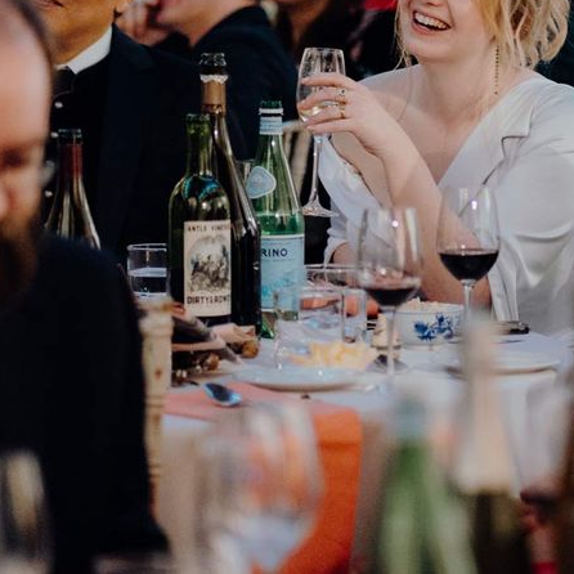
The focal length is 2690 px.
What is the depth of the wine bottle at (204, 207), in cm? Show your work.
Edges: (204, 114), (204, 324)
True size ≈ 30.6 cm
Size in the image = 324 − 114 = 210 px
Distance = focal length × true size ÷ size in the image = 2690 × 30.6 ÷ 210 = 392.0 cm
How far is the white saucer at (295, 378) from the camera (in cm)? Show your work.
Edges: (234, 375), (356, 382)
True size ≈ 16.2 cm
Size in the image = √((356 − 234)² + (382 − 375)²) = 122 px
Distance = focal length × true size ÷ size in the image = 2690 × 16.2 ÷ 122 = 357.2 cm
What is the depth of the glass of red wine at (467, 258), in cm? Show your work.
Edges: (467, 188), (467, 313)
True size ≈ 17.5 cm
Size in the image = 313 − 188 = 125 px
Distance = focal length × true size ÷ size in the image = 2690 × 17.5 ÷ 125 = 376.6 cm
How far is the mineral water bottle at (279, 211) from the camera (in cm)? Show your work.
Edges: (262, 102), (290, 318)
True size ≈ 34.0 cm
Size in the image = √((290 − 262)² + (318 − 102)²) = 218 px
Distance = focal length × true size ÷ size in the image = 2690 × 34.0 ÷ 218 = 419.5 cm
